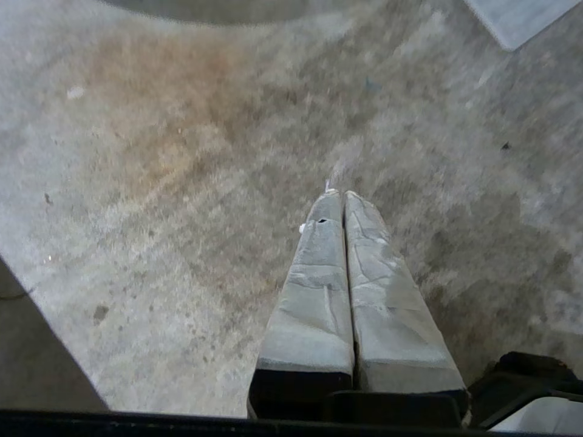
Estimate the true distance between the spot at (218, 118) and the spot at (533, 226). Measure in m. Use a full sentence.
The distance separating the spot at (218, 118) and the spot at (533, 226) is roughly 0.521 m.

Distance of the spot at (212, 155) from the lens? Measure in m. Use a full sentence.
The camera's distance to the spot at (212, 155) comes out to 0.611 m.

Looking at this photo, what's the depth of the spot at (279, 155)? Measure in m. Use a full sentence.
Measured from the camera, the spot at (279, 155) is 0.612 m away.

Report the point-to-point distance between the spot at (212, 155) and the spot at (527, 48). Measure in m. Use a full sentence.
The spot at (527, 48) lies at a distance from the spot at (212, 155) of about 0.542 m.

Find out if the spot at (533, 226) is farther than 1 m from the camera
Nope

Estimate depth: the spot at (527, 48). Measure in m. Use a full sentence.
The spot at (527, 48) lies at roughly 0.632 m from the camera.

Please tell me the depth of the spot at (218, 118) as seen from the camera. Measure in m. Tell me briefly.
The spot at (218, 118) is at a depth of 0.617 m.

